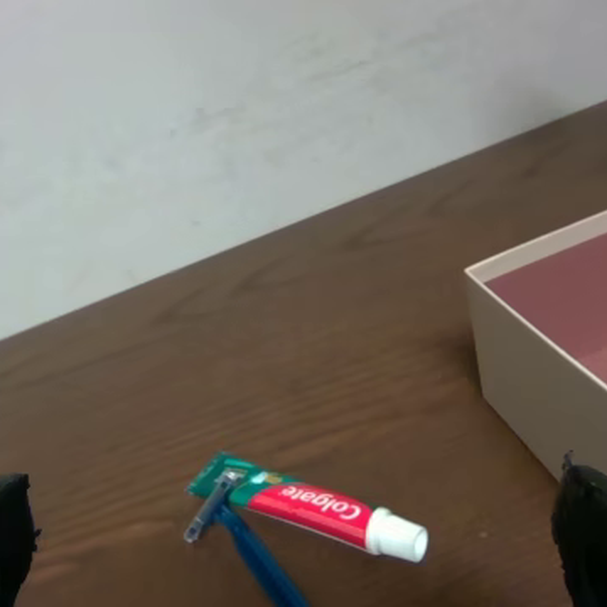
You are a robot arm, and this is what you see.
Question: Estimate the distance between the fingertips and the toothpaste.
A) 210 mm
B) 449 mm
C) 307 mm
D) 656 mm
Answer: A)

